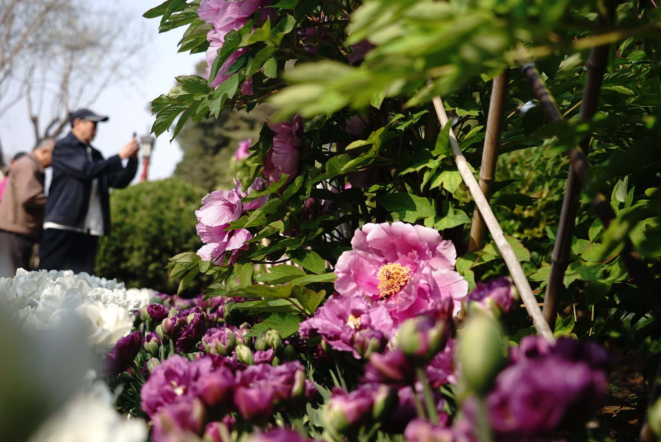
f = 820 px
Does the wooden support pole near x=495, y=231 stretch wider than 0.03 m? No.
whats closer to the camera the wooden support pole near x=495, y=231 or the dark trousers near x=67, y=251 The wooden support pole.
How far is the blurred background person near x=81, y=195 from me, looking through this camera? Around 4.89 m.
